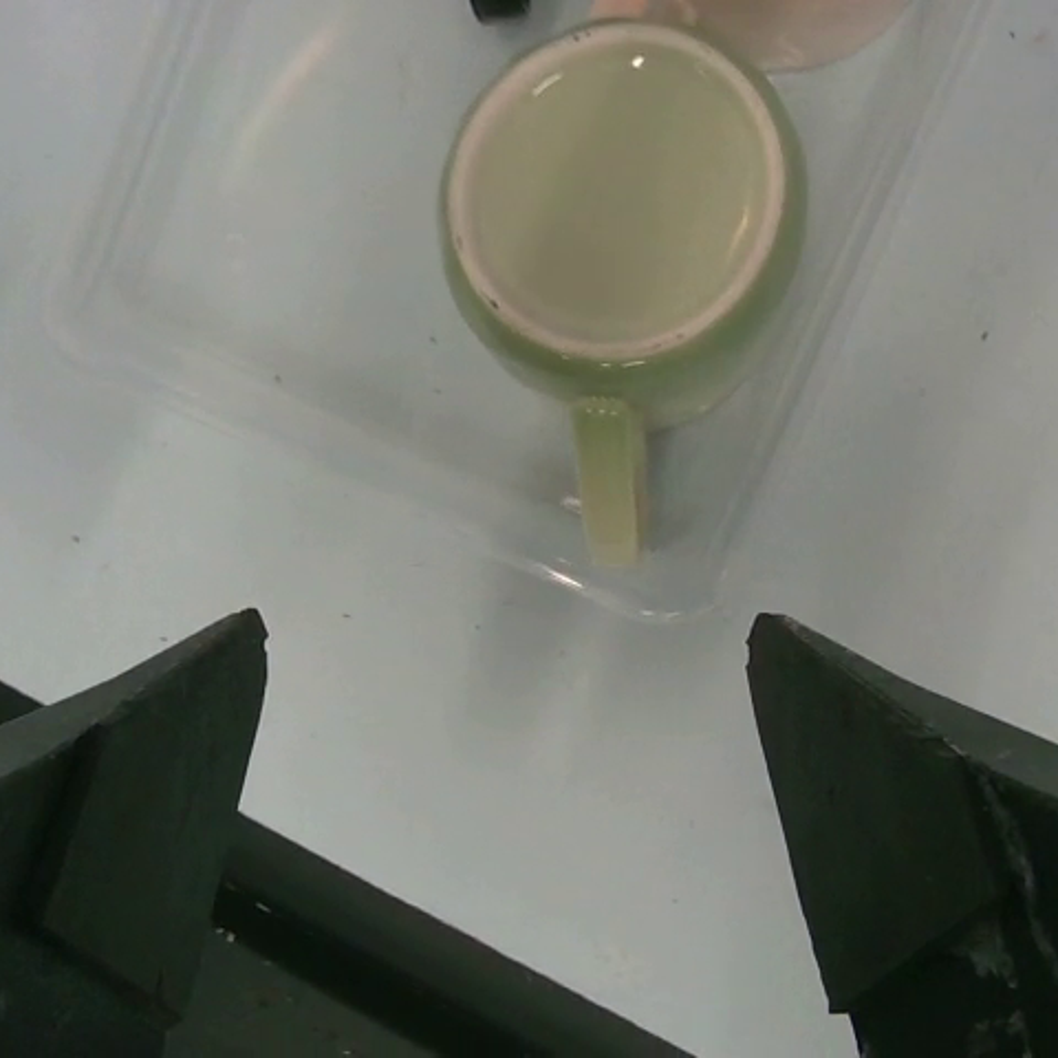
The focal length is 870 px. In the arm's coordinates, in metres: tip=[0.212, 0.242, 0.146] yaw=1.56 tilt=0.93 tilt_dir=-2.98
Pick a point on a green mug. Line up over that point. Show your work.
Green mug: at (620, 210)
Where the gripper would land: (602, 597)
Gap right in the picture ≈ 0.016 m
Gap up in the picture ≈ 0.088 m
Picture right, in the arm's axes = (cos(yaw), sin(yaw)) = (cos(1.56), sin(1.56)) = (0.011, 1.000)
Picture up, in the arm's axes = (-sin(yaw), cos(yaw)) = (-1.000, 0.011)
Move = gap right * picture right + gap up * picture up = 0.016 * (0.011, 1.000) + 0.088 * (-1.000, 0.011) = (-0.088, 0.017) m
New position = tip + move = (0.212, 0.242) + (-0.088, 0.017) = (0.124, 0.259) m
Length of the move = sqrt((-0.088)^2 + 0.017^2) = 0.090 m
Lined up before moving (within 0.02 m)? 0.090 >= 0.02, so no
